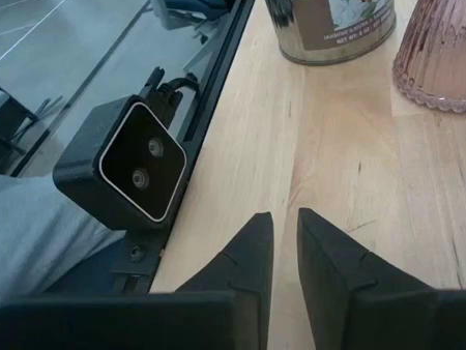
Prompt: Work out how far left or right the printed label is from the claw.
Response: right: 3.7 centimetres

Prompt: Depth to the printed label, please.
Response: 18.1 centimetres

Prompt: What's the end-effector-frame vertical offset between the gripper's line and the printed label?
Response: up: 7.3 centimetres

